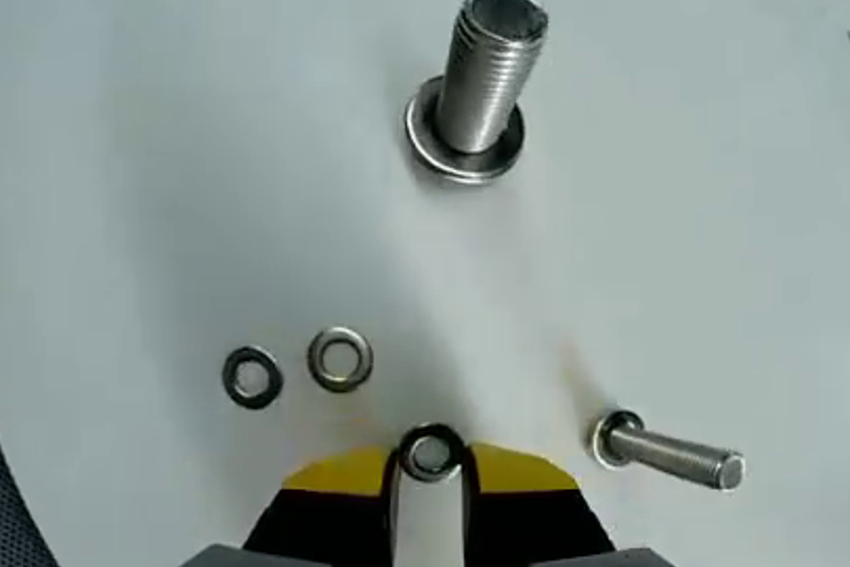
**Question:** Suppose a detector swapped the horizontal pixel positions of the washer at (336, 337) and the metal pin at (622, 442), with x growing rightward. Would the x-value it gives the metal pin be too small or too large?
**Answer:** too small

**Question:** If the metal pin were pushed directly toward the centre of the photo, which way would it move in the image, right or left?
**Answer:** left

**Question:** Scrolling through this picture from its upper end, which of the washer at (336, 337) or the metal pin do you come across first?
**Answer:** the washer

